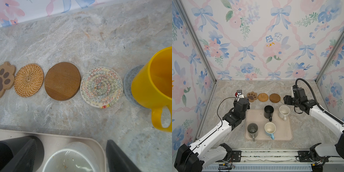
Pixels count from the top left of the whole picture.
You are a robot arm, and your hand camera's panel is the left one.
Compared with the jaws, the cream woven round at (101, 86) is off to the right.
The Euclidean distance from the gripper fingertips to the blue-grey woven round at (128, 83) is 8.7 inches.
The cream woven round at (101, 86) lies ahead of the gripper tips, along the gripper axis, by 6.9 inches.
